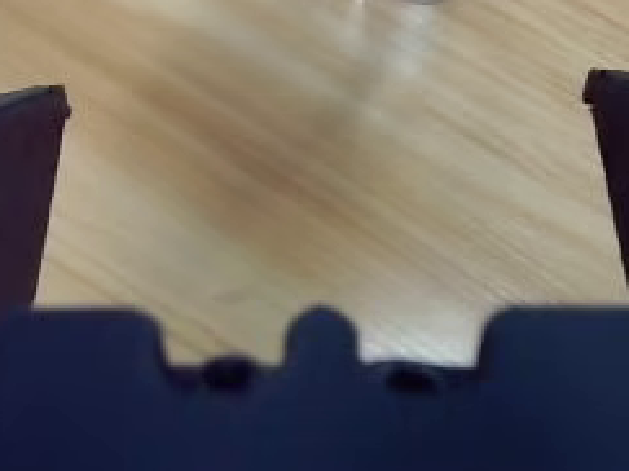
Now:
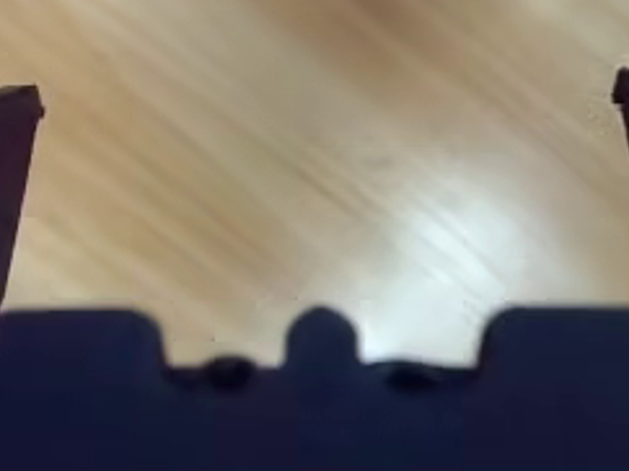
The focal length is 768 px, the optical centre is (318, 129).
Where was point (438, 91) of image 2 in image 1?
[283, 215]
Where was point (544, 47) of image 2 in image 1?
[383, 160]
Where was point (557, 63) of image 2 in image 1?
[397, 174]
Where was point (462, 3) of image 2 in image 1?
[296, 126]
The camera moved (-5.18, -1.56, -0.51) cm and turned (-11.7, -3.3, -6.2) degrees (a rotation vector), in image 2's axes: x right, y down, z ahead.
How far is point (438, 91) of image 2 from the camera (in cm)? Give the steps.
Same point in image 1: (283, 215)
Lens distortion: small
Without the rotation = (283, 215) rotated by (11.7, 3.3, 6.2) degrees = (327, 56)
Shift in x = 327 - 438 = -111 px
Pixels from centre = 327 - 318 = 9 px
Depth = (focal length * move right - pixels from centre * move ahead) / shift = (768 * (-5.18) - 9 * (-0.51)) / (-111) = (-3978.24 - (-4.59)) / (-111) = -3973.65 / (-111) = 35.8 cm
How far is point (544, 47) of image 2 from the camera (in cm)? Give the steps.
Same point in image 1: (383, 160)
Lens distortion: small
Without the rotation = (383, 160) rotated by (11.7, 3.3, 6.2) degrees = (434, 11)
Shift in x = 434 - 544 = -110 px
Pixels from centre = 434 - 318 = 116 px
Depth = (focal length * move right - pixels from centre * move ahead) / shift = (768 * (-5.18) - 116 * (-0.51)) / (-110) = (-3978.24 - (-59.16)) / (-110) = -3919.08 / (-110) = 35.6 cm
